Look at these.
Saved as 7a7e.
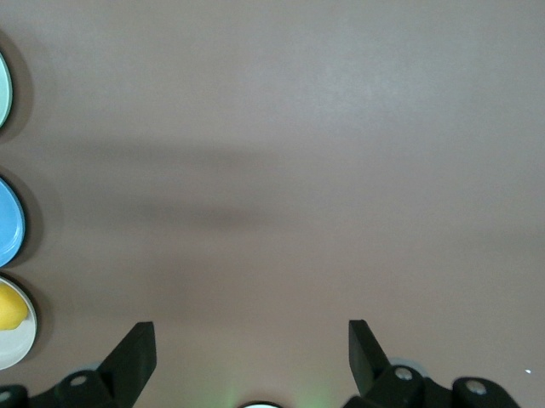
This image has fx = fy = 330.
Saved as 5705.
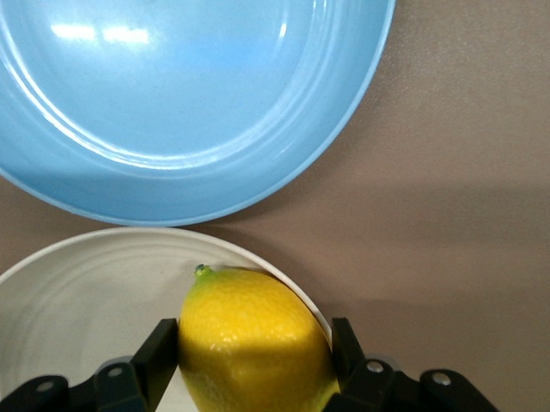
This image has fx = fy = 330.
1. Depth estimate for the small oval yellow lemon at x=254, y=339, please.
0.121 m
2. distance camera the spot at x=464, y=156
0.162 m
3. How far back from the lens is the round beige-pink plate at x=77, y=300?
0.169 m
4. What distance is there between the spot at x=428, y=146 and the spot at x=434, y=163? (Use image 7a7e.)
0.029 m
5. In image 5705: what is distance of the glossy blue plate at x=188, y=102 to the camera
0.151 m
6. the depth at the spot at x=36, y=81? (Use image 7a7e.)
0.503 m
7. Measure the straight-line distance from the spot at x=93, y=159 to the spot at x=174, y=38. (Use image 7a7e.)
0.231 m
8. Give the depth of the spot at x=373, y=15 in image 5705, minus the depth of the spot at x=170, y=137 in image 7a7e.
-0.386 m
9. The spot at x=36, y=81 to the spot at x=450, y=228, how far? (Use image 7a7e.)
0.694 m
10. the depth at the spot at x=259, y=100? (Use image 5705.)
0.150 m
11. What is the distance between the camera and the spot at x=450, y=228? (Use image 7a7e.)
0.537 m
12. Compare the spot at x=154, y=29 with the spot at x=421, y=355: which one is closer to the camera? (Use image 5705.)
The spot at x=154, y=29
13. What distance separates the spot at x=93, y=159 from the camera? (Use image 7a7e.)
0.532 m
